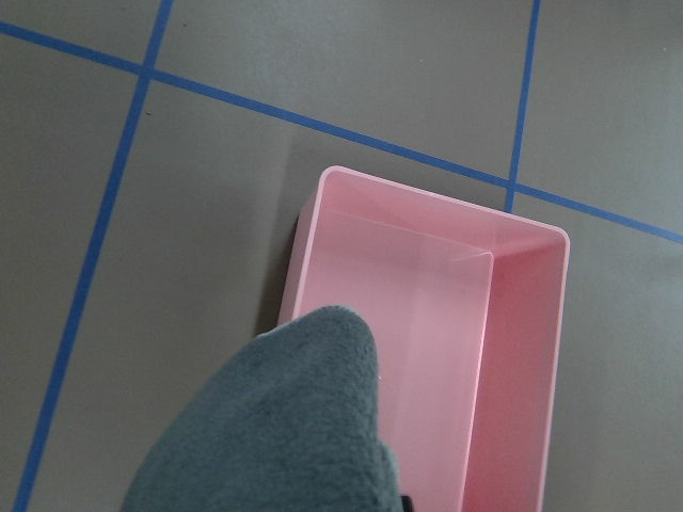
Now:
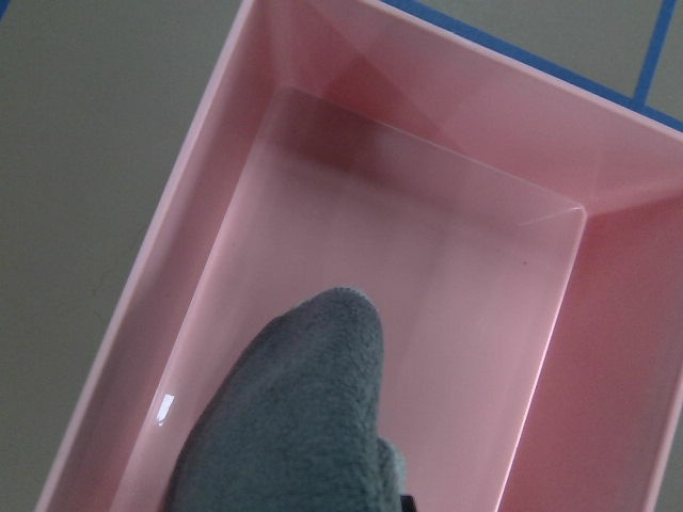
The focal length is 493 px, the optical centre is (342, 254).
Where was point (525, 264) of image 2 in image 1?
[463, 292]
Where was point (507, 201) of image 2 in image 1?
[447, 255]
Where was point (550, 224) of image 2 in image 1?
[473, 265]
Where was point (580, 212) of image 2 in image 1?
[489, 255]
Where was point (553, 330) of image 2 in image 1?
[484, 329]
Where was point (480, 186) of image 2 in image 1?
[431, 249]
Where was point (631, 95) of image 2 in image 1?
[508, 178]
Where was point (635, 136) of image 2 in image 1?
[516, 224]
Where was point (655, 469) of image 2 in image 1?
[550, 397]
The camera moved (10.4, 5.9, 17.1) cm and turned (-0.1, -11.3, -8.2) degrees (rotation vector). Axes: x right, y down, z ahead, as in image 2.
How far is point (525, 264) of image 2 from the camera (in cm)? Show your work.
Same point in image 1: (463, 292)
Lens distortion: small
Without the rotation = (463, 292) rotated by (0.1, 11.3, 8.2) degrees = (565, 319)
Shift in y = 319 − 264 = 55 px
Pixels from centre = 319 − 254 = 65 px
Depth = (focal length × move down − pixels from centre × move ahead) / shift = (493 × 5.9 − 65 × 17.1) / 55 = (2908.7 − 1111.5) / 55 = 1797.2 / 55 = 32.7 cm
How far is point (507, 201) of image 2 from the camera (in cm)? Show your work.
Same point in image 1: (447, 255)
Lens distortion: small
Without the rotation = (447, 255) rotated by (0.1, 11.3, 8.2) degrees = (553, 277)
Shift in y = 277 − 201 = 76 px
Pixels from centre = 277 − 254 = 23 px
Depth = (focal length × move down − pixels from centre × move ahead) / shift = (493 × 5.9 − 23 × 17.1) / 76 = (2908.7 − 393.3) / 76 = 2515.4 / 76 = 33.1 cm
